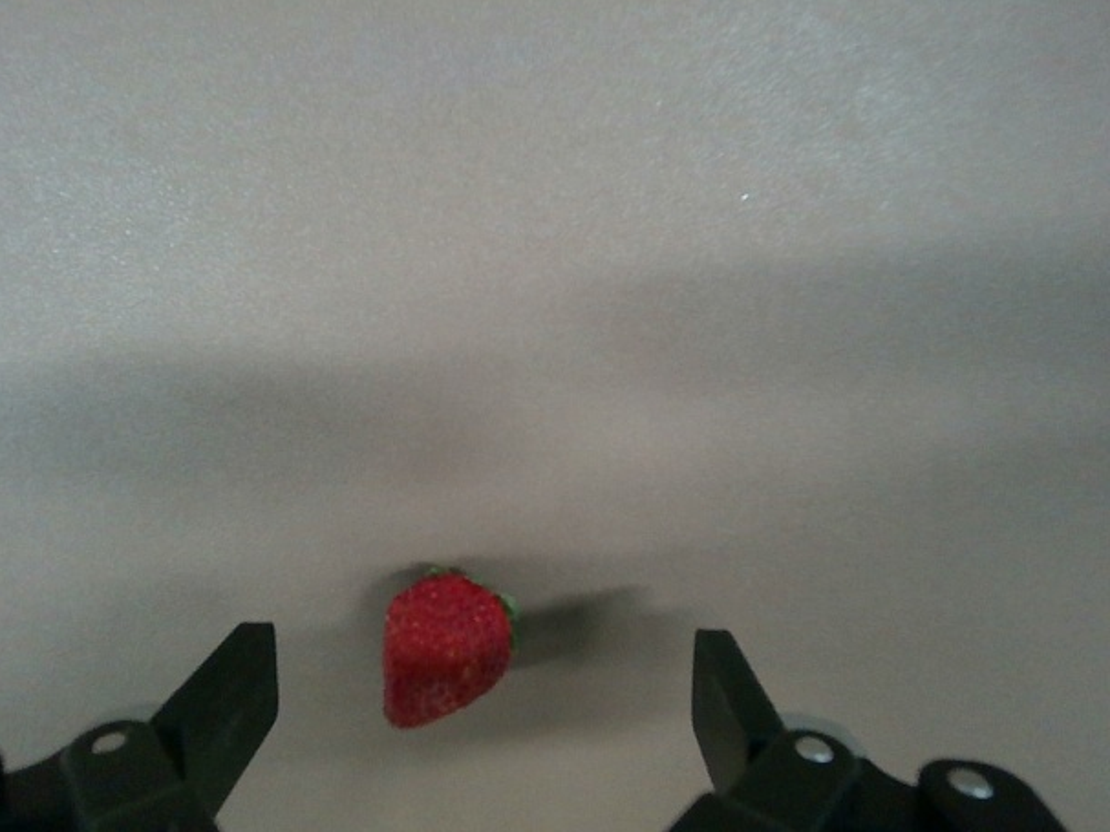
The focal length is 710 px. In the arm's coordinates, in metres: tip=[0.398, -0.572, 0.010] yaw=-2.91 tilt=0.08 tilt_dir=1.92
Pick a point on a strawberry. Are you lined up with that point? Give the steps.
Strawberry: pixel (448, 626)
Where the gripper would land: (486, 668)
Offset right in the picture ≈ -0.009 m
Offset up in the picture ≈ 0.010 m
Picture right, in the arm's axes = (cos(yaw), sin(yaw)) = (cos(-2.91), sin(-2.91)) = (-0.973, -0.230)
Picture up, in the arm's axes = (-sin(yaw), cos(yaw)) = (0.230, -0.973)
Move = offset right × picture right + offset up × picture up = -0.009 × (-0.973, -0.230) + 0.010 × (0.230, -0.973) = (0.011, -0.008) m
Target = tip + move = (0.398, -0.572) + (0.011, -0.008) = (0.409, -0.580) m
Length of the move = √(0.011² + (-0.008)²) = 0.014 m
Lined up (within 0.02 m)? 0.014 < 0.02, so yes
